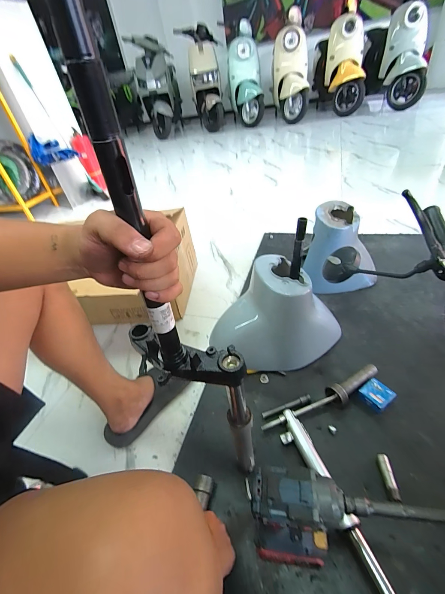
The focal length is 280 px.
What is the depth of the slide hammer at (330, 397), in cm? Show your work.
Edges: (263, 431), (377, 372)
Real span across the line of sight ≈ 31.9 cm
Span in pixels = √((377 - 263)² + (431 - 372)²) = 128 px
Distance = focal length × real span / span in pixels = 280 × 31.9 / 128 = 69.8 cm
